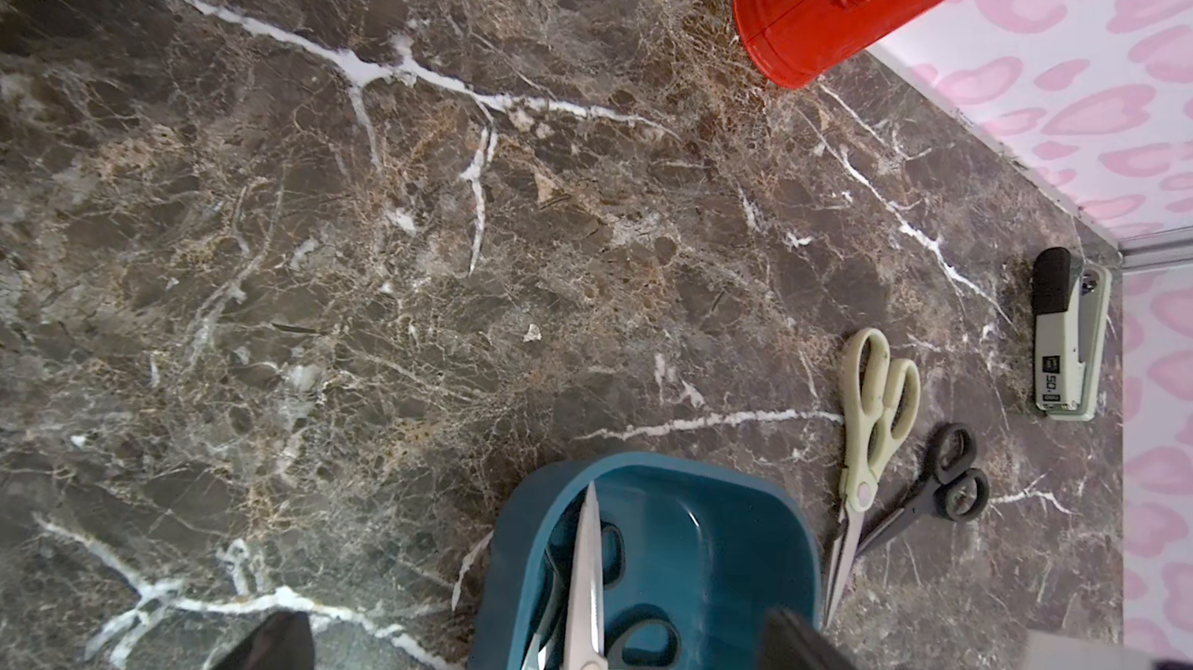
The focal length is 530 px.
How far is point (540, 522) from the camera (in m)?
0.203
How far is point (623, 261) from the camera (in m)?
0.303
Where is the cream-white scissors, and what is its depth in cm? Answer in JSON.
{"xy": [883, 392], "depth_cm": 39.0}
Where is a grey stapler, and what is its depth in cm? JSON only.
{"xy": [1072, 284], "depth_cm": 49.7}
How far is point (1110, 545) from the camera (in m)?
0.555
